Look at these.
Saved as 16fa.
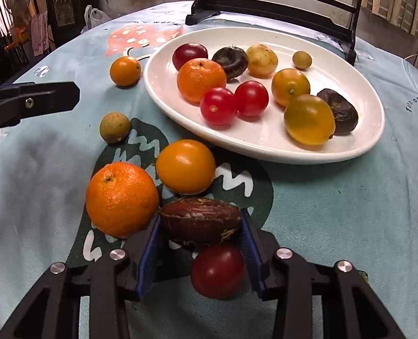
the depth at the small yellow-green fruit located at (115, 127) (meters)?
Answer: ~0.156 m
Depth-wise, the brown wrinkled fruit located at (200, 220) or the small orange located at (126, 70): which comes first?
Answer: The brown wrinkled fruit
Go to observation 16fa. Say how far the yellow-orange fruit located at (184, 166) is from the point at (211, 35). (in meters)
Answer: ~0.228 m
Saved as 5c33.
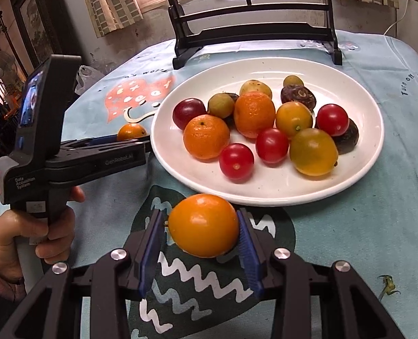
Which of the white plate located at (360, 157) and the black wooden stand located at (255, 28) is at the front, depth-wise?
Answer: The white plate
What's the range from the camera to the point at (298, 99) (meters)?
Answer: ~0.206 m
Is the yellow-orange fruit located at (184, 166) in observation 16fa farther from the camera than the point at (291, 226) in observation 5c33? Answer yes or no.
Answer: No
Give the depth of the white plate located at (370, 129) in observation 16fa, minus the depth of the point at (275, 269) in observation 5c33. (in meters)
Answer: 0.070 m
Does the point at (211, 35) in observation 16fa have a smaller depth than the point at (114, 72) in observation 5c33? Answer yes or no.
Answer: Yes
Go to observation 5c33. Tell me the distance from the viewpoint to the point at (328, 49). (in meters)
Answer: ~0.333 m
